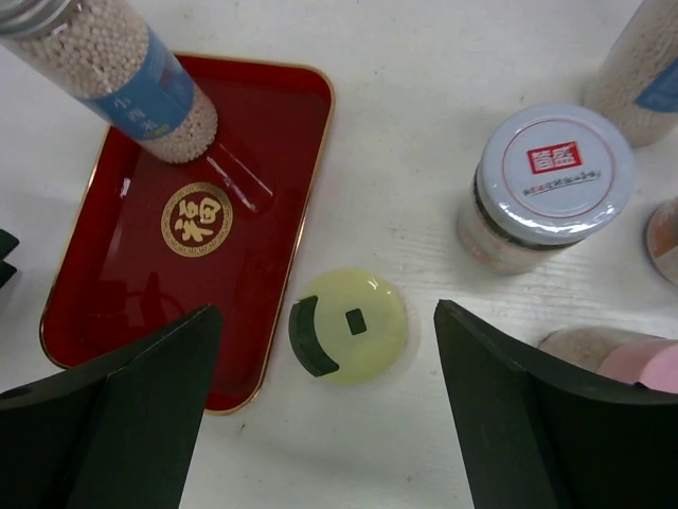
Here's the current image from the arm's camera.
Question: What is the distance between the camera and the spot at pixel (47, 145)?
A: 0.15 m
B: 0.22 m
C: 0.10 m
D: 0.34 m
Answer: D

Question: Which is closer to the camera if you compare the spot at pixel (418, 77) and the spot at pixel (204, 357)?
A: the spot at pixel (204, 357)
B: the spot at pixel (418, 77)
Answer: A

Question: Estimate the camera's range to the spot at pixel (78, 108).
A: 0.16 m
B: 0.07 m
C: 0.34 m
Answer: C

Question: From the spot at pixel (204, 357), how far is the spot at pixel (291, 297)?
A: 0.07 m
B: 0.15 m
C: 0.33 m
Answer: B

Question: Which has the larger distance to the camera, the spot at pixel (116, 268) or the spot at pixel (595, 183)?
A: the spot at pixel (116, 268)
B: the spot at pixel (595, 183)
Answer: A

Question: Taking depth into account, what's the distance between the spot at pixel (418, 77) and the spot at pixel (47, 145)?
A: 0.30 m
B: 0.54 m
Answer: A

Question: depth of the spot at pixel (291, 297)
A: 0.19 m
B: 0.28 m
Answer: B

